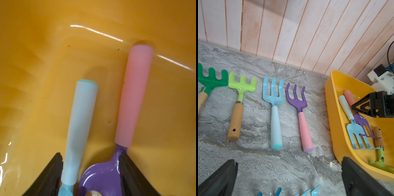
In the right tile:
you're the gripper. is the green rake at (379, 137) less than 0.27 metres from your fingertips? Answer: nope
